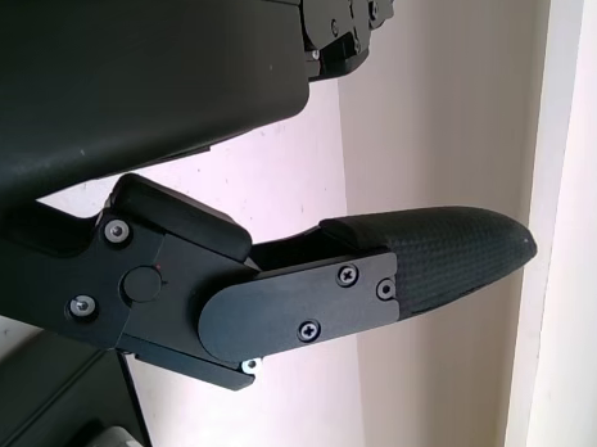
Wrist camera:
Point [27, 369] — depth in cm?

approx. 13.5 centimetres

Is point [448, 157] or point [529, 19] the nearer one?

point [529, 19]

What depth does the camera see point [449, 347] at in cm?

approx. 46.5 centimetres

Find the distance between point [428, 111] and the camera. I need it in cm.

approx. 38.9 centimetres

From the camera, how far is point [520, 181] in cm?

approx. 37.2 centimetres

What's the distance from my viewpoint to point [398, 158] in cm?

approx. 41.4 centimetres

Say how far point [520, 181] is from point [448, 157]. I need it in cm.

approx. 5.4 centimetres

